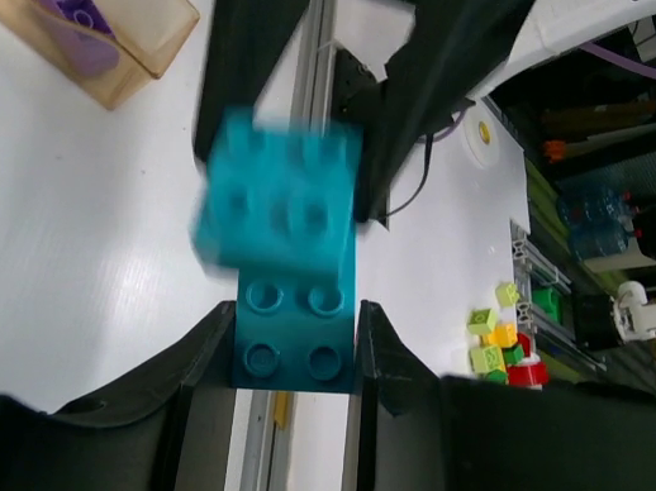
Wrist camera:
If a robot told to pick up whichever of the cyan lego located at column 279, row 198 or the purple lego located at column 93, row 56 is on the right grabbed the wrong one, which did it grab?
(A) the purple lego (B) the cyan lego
(A) the purple lego
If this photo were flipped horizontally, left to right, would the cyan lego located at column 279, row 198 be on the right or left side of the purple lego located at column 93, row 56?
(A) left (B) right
(A) left
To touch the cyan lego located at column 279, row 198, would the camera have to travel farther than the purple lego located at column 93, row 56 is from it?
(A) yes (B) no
(B) no
